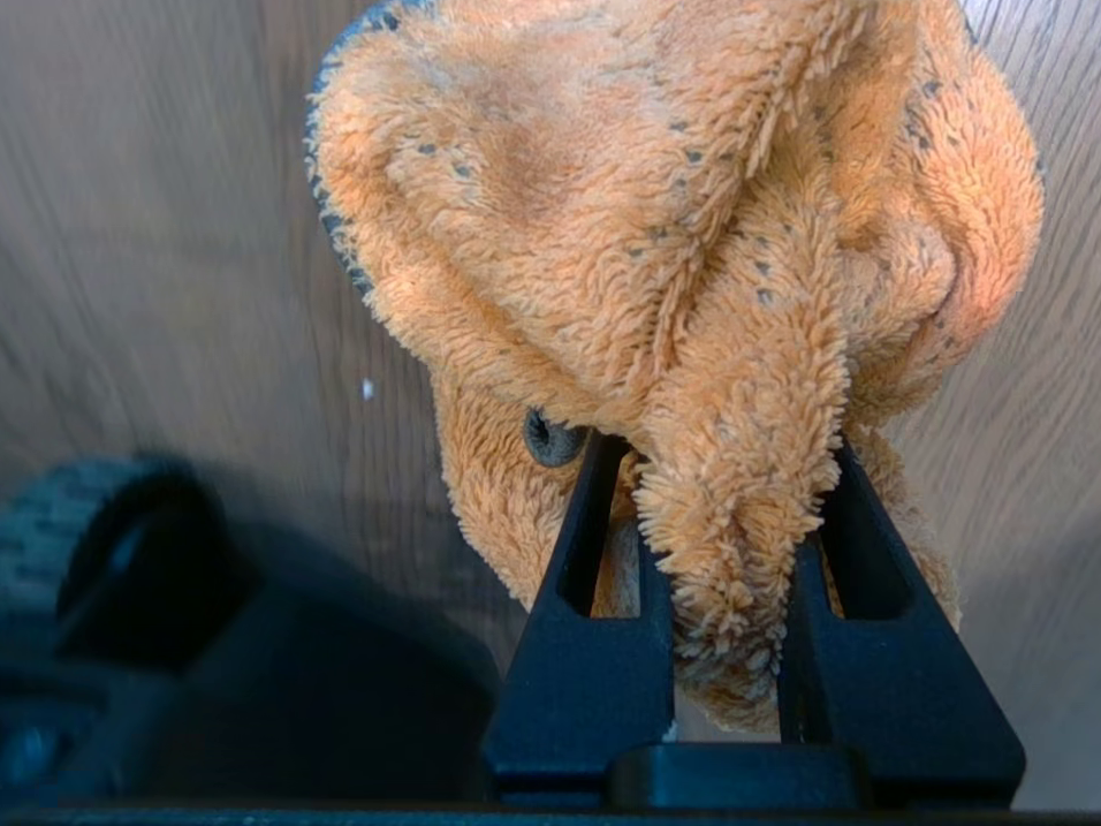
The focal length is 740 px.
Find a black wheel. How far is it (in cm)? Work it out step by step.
Pixel: (55, 530)
Edge pixels: (28, 486), (97, 579)
Span in the image = √((97 − 28)² + (579 − 486)²) = 116 px
Real span ≈ 6.5 cm
Distance from the camera = focal length × real span ÷ span in the image = 740 × 6.5 ÷ 116 = 41.5 cm
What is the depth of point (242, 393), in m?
0.446
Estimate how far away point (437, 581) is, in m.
0.526
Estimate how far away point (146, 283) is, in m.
0.409
